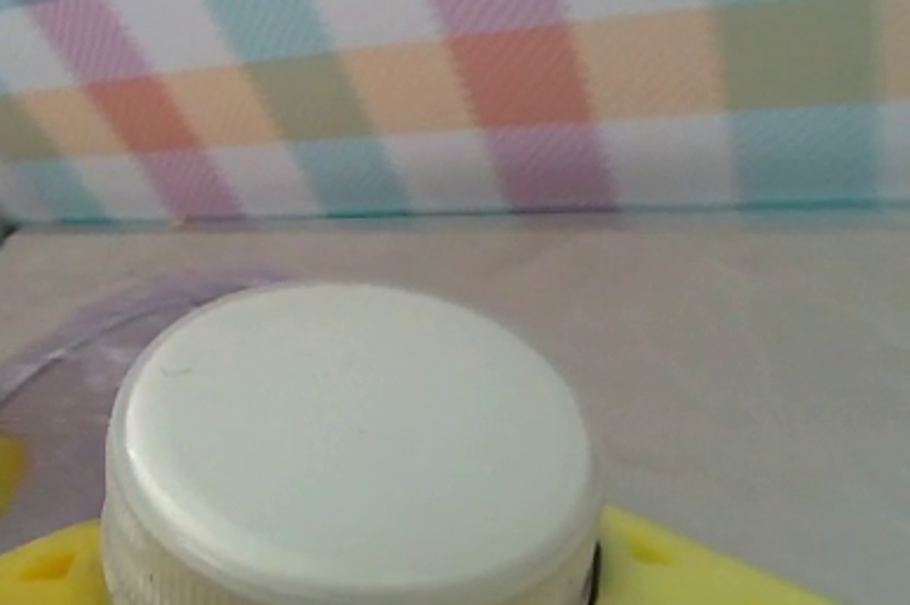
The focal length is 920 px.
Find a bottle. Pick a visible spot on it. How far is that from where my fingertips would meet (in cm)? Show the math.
Where the fingertips would meet: pixel (334, 568), depth ≈ 9.3 cm
Bottle: pixel (355, 510), depth ≈ 6.7 cm
Ahead = object depth - fingertip depth = 6.7 - 9.3 = -2.6 cm
Right of the fingertips ≈ 0.1 cm
Down from the fingertips ≈ -1.4 cm
Distance = sqrt(ahead^2 + right^2 + down^2) = sqrt((-2.6)^2 + 0.1^2 + (-1.4)^2) = 3.0 cm
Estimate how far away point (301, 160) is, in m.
0.801
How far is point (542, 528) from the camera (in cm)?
6.6
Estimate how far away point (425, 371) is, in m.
0.081
